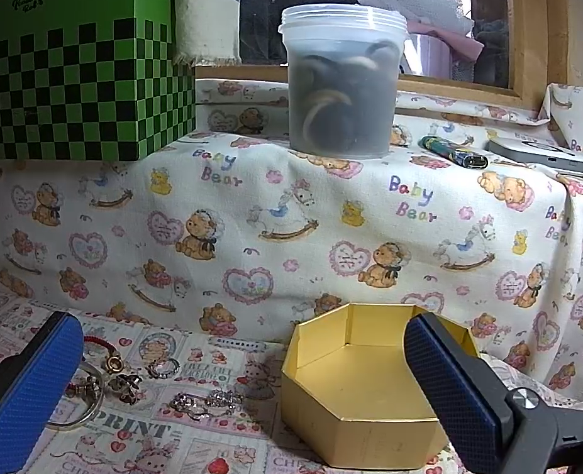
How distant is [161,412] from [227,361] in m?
0.067

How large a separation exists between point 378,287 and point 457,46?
326 millimetres

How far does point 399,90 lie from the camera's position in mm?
342

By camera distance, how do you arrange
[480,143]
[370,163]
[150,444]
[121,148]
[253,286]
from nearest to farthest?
[150,444], [121,148], [370,163], [253,286], [480,143]

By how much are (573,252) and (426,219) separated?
0.131m

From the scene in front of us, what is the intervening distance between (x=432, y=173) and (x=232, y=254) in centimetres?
15.0

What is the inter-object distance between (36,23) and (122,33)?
7.2 cm

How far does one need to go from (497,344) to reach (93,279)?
0.347 metres

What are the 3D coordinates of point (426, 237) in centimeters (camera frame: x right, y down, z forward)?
(9.3, 0.2, 25.4)

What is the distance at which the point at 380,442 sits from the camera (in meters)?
0.172

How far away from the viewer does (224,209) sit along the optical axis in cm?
26.2

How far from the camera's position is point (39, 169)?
255mm

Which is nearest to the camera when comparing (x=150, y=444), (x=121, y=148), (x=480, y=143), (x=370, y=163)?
(x=150, y=444)

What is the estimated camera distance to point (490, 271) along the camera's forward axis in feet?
0.853

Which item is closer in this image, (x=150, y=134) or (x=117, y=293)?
(x=150, y=134)

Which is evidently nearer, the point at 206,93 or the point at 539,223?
the point at 539,223

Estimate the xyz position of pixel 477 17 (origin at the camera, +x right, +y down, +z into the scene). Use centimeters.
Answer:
(24.5, -26.6, 39.0)

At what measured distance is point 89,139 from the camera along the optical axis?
0.225 meters

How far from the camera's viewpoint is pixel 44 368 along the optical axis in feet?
0.250

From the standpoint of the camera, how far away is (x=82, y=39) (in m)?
0.196

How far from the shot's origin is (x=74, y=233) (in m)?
0.276

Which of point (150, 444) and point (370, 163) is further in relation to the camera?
point (370, 163)

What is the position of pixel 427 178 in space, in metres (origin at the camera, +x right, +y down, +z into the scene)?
(0.091, -0.037, 0.244)
